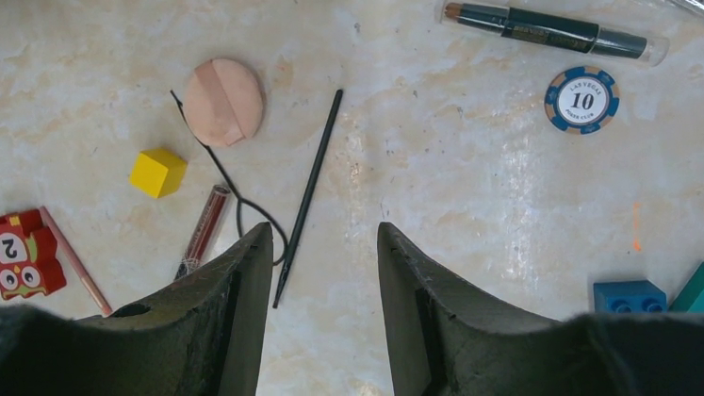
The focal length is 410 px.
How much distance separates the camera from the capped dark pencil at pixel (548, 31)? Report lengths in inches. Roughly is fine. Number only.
9

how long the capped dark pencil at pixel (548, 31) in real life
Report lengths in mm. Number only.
126

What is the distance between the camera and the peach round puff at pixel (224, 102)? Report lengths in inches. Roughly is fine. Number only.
11

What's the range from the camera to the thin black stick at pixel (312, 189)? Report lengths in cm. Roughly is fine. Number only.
28

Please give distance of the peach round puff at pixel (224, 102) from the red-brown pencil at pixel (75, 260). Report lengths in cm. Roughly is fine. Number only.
19

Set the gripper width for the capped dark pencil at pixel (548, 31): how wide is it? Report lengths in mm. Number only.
17

